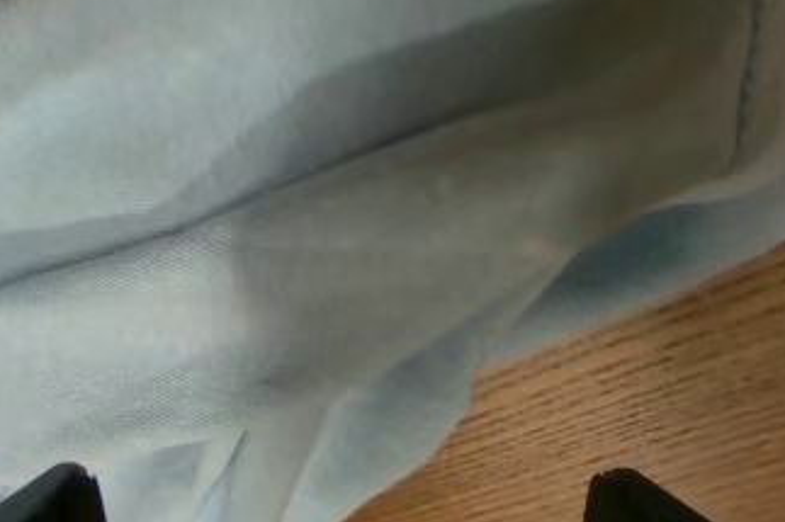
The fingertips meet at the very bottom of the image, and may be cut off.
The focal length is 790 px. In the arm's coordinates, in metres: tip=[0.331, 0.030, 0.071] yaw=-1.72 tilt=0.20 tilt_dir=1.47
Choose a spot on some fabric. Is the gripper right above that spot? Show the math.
Fabric: at (236, 98)
Spot straight below the gripper: (402, 281)
Gap right in the image ≈ -0.033 m
Gap up in the image ≈ 0.031 m
Image right, in the arm's axes = (cos(yaw), sin(yaw)) = (cos(-1.72), sin(-1.72)) = (-0.149, -0.989)
Image up, in the arm's axes = (-sin(yaw), cos(yaw)) = (0.989, -0.149)
Move = gap right * image right + gap up * image up = -0.033 * (-0.149, -0.989) + 0.031 * (0.989, -0.149) = (0.036, 0.028) m
New position = tip + move = (0.331, 0.030) + (0.036, 0.028) = (0.367, 0.058) m
Distance to move = sqrt(0.036^2 + 0.028^2) = 0.046 m
Lined up (within 0.02 m)? 0.046 >= 0.02, so no
